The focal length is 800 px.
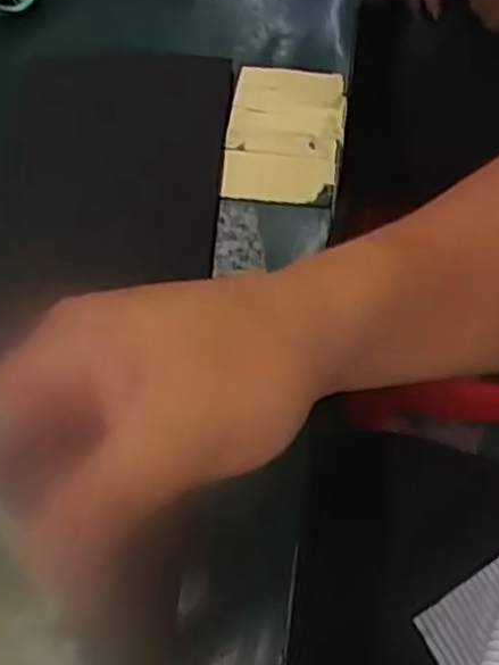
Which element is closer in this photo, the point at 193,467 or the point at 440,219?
the point at 193,467

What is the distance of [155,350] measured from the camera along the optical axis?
22.1 centimetres

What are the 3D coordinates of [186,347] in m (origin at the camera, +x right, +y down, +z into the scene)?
(-0.017, 0.004, 0.223)

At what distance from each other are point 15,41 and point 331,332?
12.09 inches

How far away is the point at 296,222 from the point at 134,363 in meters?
0.188

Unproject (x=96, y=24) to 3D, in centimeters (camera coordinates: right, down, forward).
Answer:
(-8.9, -18.0, 48.0)

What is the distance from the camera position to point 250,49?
471mm

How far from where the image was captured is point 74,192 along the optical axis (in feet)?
1.520

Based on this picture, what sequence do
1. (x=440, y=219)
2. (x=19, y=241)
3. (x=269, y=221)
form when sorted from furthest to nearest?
(x=19, y=241) > (x=269, y=221) > (x=440, y=219)

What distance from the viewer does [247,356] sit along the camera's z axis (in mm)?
228

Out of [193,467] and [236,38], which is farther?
[236,38]

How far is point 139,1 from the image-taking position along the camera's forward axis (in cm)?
48.9

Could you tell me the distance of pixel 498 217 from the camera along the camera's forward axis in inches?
12.31

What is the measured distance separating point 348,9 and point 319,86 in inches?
2.65

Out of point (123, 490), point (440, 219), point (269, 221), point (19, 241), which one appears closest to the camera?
point (123, 490)

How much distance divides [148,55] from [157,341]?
0.270 m

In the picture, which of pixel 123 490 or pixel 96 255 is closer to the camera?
pixel 123 490

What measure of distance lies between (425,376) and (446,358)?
0.011 meters

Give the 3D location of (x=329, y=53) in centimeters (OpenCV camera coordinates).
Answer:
(4.4, -15.3, 44.5)

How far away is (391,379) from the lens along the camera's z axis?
307mm

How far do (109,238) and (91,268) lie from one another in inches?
0.84

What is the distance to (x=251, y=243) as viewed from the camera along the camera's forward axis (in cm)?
38.4

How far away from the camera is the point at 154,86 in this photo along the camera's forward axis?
447 millimetres
